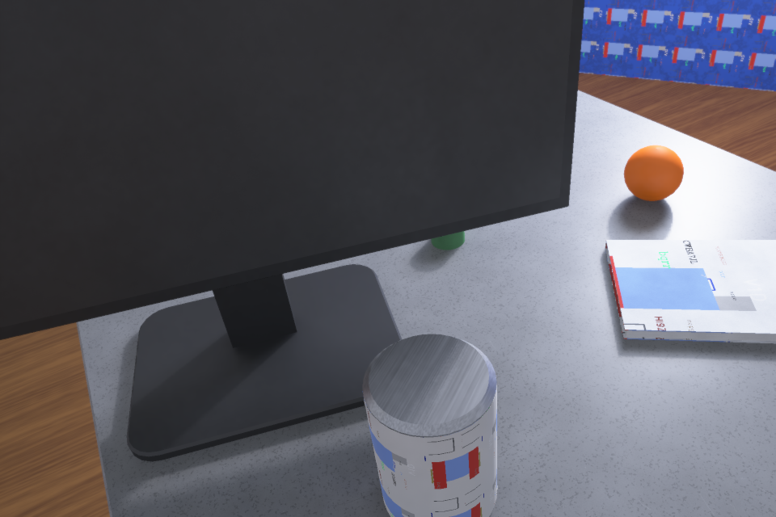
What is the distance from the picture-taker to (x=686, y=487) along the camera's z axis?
0.39 metres

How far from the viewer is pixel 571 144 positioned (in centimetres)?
47.8

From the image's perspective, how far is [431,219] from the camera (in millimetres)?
485

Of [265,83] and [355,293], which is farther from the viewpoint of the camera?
[355,293]

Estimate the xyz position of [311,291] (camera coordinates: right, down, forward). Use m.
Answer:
(-0.070, 0.030, 0.572)

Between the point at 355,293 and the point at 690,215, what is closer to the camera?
the point at 355,293

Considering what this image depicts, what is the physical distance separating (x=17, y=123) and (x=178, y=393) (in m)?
0.23

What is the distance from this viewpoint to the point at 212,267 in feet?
1.51

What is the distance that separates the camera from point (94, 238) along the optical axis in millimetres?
425

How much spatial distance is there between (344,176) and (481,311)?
181 mm

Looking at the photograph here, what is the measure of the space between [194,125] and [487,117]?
7.98 inches

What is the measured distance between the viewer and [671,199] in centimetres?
64.7

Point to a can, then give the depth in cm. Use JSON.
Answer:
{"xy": [433, 426], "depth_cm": 31.4}

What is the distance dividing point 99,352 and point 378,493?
295 mm

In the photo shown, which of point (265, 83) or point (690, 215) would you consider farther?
point (690, 215)

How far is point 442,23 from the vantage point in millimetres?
401

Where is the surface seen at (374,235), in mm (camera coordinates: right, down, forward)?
(-10, -18, 481)

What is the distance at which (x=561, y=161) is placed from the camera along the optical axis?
1.589 ft
